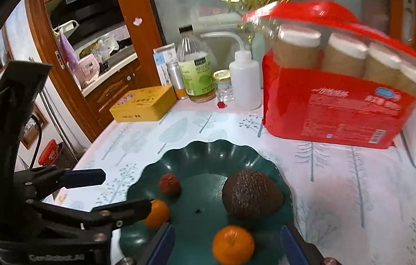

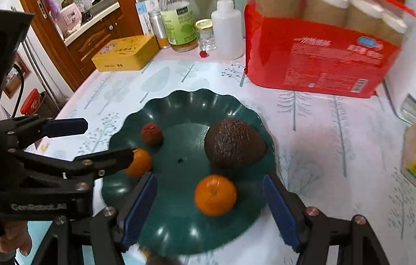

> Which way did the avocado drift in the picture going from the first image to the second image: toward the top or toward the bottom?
Toward the top
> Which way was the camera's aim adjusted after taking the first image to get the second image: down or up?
Down
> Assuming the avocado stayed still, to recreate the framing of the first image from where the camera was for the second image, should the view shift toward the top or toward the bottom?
Toward the top
